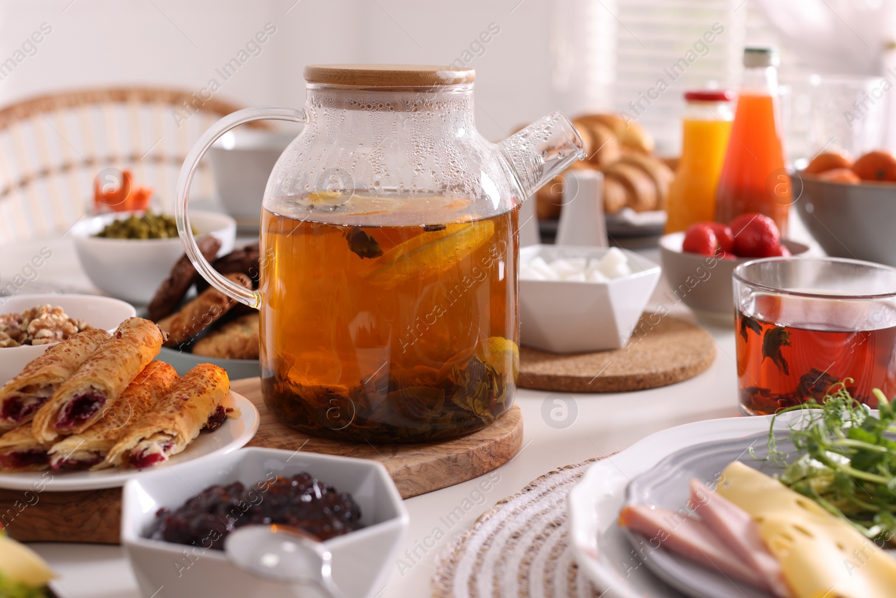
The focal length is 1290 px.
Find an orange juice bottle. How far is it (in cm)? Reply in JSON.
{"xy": [755, 148], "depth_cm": 105.8}
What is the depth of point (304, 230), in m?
0.70
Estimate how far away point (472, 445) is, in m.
0.72
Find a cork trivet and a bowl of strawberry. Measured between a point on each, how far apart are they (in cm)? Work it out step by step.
Cork trivet: pixel (626, 365), depth ≈ 84.7 cm
Bowl of strawberry: pixel (717, 260), depth ≈ 92.8 cm
Offset in the image plane ≈ 10.5 cm
Depth offset = 92.8 - 84.7 = 8.1 cm
Straight-line distance = sqrt(offset in the image plane^2 + depth offset^2) = sqrt(10.5^2 + 8.1^2) = 13.3 cm
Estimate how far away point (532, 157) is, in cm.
75.2
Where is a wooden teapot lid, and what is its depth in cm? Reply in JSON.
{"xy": [387, 75], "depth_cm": 68.2}
